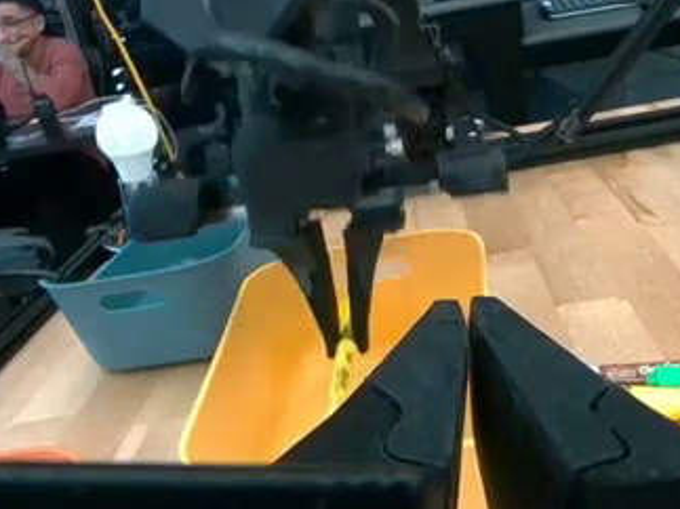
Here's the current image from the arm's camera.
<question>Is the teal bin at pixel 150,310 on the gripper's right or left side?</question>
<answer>Left, I think.</answer>
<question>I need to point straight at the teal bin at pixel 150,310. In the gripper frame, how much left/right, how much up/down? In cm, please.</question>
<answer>Move the gripper 18.5 cm to the left and 16.6 cm down.</answer>
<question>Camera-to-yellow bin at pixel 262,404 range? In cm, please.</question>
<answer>The depth is 37.2 cm.</answer>
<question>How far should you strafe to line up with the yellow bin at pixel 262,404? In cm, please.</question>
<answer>Estimate: 9.0 cm to the left.</answer>
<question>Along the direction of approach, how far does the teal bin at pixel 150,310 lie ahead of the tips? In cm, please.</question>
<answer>The teal bin at pixel 150,310 is 31.4 cm ahead.</answer>
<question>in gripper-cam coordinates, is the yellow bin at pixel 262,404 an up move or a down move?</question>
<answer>Looks like down.</answer>
